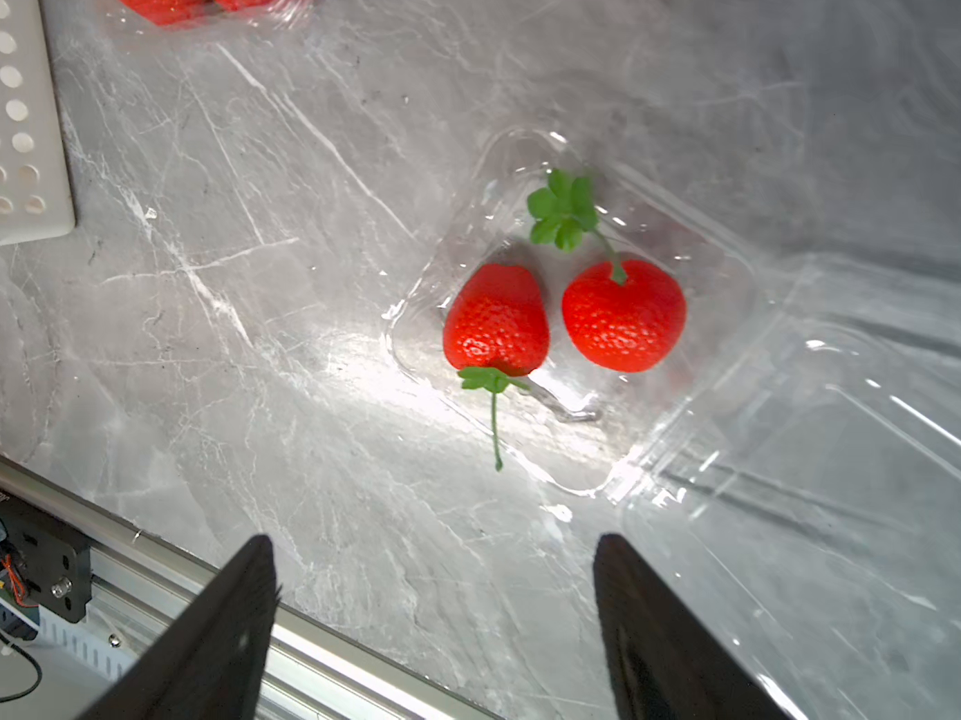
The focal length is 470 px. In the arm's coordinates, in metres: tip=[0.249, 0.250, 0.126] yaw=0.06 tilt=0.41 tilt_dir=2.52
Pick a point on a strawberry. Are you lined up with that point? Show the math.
Strawberry: pixel (498, 332)
Where the gripper would land: (513, 389)
Error right in the image ≈ -0.005 m
Error up in the image ≈ 0.024 m
Image right, in the arm's axes = (cos(yaw), sin(yaw)) = (cos(0.06), sin(0.06)) = (0.998, 0.060)
Image up, in the arm's axes = (-sin(yaw), cos(yaw)) = (-0.060, 0.998)
Move = error right * image right + error up * image up = -0.005 * (0.998, 0.060) + 0.024 * (-0.060, 0.998) = (-0.006, 0.024) m
Goal = tip + move = (0.249, 0.250) + (-0.006, 0.024) = (0.243, 0.274) m
Distance to move = sqrt((-0.006)^2 + 0.024^2) = 0.025 m
Lined up (within 0.02 m)? 0.025 >= 0.02, so no
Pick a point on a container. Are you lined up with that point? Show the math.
Container: pixel (198, 1)
Where the gripper would land: (513, 389)
Error right in the image ≈ -0.123 m
Error up in the image ≈ 0.136 m
Image right, in the arm's axes = (cos(yaw), sin(yaw)) = (cos(0.06), sin(0.06)) = (0.998, 0.060)
Image up, in the arm's axes = (-sin(yaw), cos(yaw)) = (-0.060, 0.998)
Move = error right * image right + error up * image up = -0.123 * (0.998, 0.060) + 0.136 * (-0.060, 0.998) = (-0.131, 0.128) m
Goal = tip + move = (0.249, 0.250) + (-0.131, 0.128) = (0.118, 0.378) m
Distance to move = sqrt((-0.131)^2 + 0.128^2) = 0.183 m
Lined up (within 0.02 m)? 0.183 >= 0.02, so no
